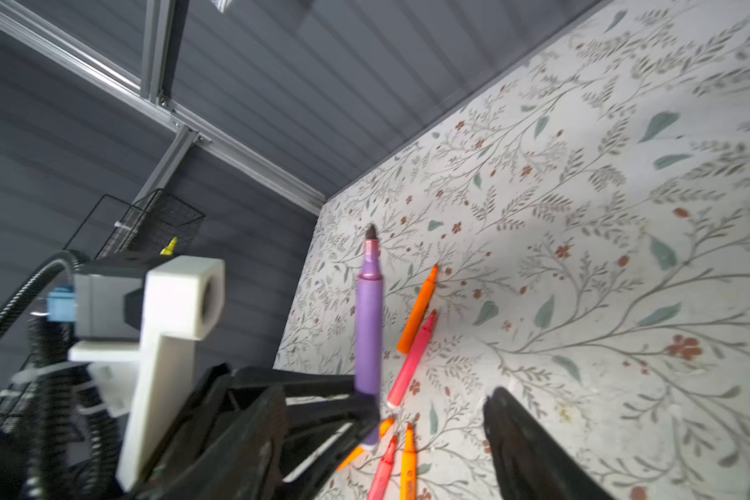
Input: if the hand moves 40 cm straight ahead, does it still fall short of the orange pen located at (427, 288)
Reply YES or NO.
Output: NO.
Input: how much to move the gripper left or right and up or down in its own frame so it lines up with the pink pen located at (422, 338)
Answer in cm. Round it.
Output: The gripper should go 5 cm right and 17 cm down.
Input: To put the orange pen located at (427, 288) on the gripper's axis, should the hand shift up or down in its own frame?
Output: Move the gripper down.
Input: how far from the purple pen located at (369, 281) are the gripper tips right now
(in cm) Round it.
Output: Close to 6 cm.
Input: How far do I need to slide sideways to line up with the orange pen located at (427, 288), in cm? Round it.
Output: It's 6 cm right.
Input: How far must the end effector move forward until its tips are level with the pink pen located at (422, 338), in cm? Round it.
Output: Close to 20 cm.
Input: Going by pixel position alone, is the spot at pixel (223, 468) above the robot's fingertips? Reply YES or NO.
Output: NO.
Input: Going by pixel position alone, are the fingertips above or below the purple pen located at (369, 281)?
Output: The fingertips appear below the purple pen located at (369, 281) in the photo.
